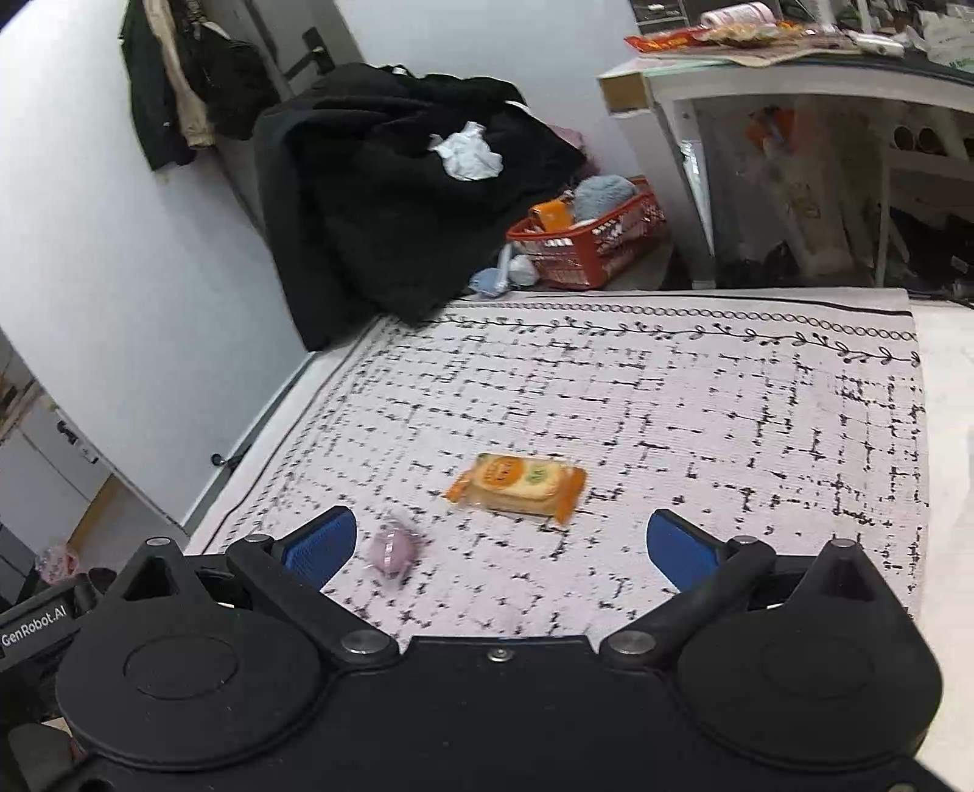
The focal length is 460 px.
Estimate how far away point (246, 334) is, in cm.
135.6
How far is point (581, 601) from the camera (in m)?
0.25
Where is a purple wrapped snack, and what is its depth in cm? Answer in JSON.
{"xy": [394, 550], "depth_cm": 31.6}
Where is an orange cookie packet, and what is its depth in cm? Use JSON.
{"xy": [518, 485], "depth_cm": 30.8}
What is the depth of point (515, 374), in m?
0.42
